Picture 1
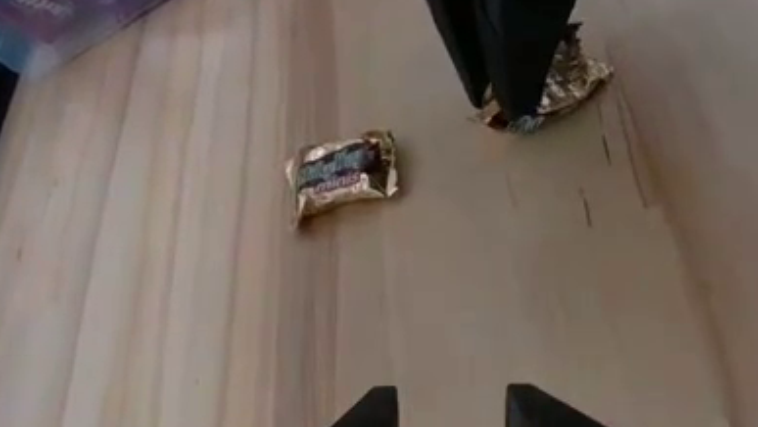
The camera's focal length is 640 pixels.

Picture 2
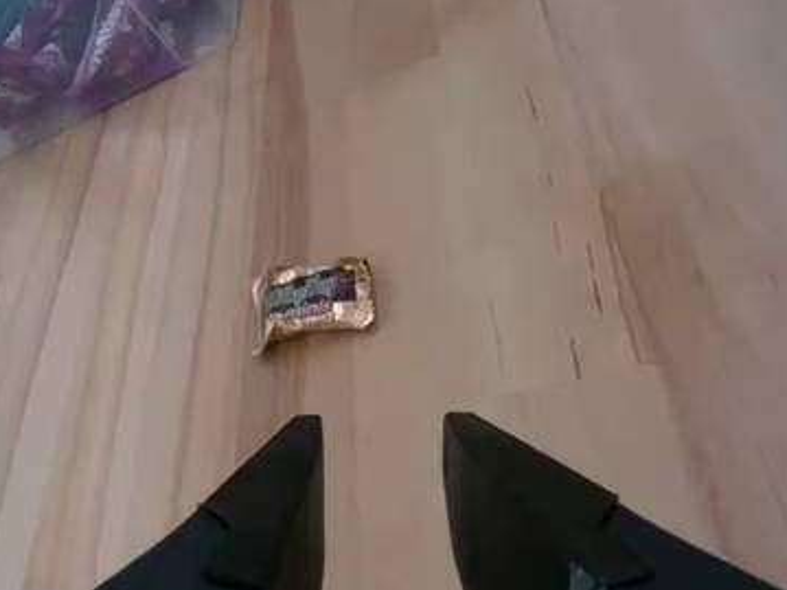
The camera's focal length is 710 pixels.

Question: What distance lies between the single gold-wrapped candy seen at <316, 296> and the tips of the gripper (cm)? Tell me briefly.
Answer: 15.3cm, roughly.

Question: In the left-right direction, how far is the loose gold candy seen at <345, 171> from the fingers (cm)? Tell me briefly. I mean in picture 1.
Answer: Roughly 2.6cm to the left for the loose gold candy seen at <345, 171>.

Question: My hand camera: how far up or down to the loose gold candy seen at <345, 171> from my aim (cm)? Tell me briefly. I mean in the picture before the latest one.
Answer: Looks like 2.0cm up.

